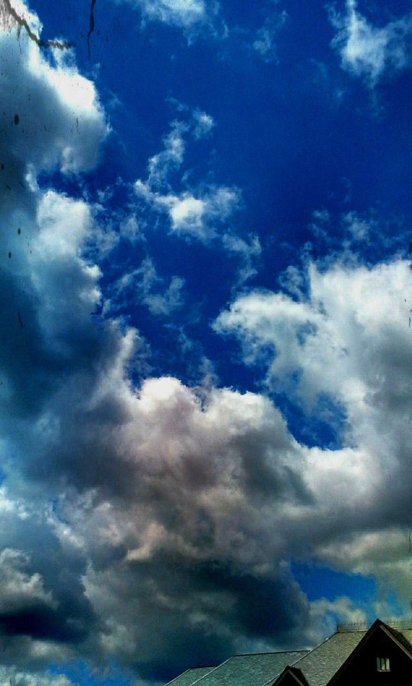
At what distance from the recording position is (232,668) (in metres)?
55.2

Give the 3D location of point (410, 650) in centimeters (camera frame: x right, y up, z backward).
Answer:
(1214, -1829, -4586)

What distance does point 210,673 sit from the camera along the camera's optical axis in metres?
56.0

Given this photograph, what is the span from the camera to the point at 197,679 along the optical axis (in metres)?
56.2

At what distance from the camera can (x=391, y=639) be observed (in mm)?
46041

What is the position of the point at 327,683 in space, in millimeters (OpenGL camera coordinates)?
(7282, -20463, -46355)

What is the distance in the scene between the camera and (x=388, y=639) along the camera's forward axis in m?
46.2

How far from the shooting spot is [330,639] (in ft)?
173

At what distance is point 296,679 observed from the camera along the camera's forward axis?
4704 cm

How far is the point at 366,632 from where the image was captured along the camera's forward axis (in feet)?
158

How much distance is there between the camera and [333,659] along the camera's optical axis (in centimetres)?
4962

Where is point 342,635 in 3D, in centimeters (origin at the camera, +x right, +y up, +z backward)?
(932, -2000, -5280)
